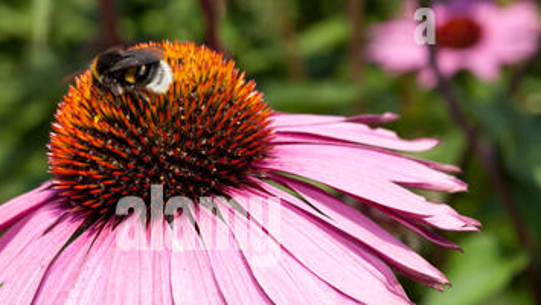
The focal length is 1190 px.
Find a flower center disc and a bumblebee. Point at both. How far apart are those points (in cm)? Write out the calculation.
Flower center disc: at (160, 134), depth ≈ 21.2 cm
Bumblebee: at (133, 70), depth ≈ 20.7 cm
Gap across the image ≈ 1.2 cm
Depth gap = 21.2 − 20.7 = 0.5 cm
Distance = √(gap across the image² + depth gap²) = √(1.2² + 0.5²) = 1.3 cm
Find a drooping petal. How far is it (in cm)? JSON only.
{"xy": [368, 188], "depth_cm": 20.6}
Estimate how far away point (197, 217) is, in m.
0.20
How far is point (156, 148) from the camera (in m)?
0.21
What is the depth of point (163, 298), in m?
0.19
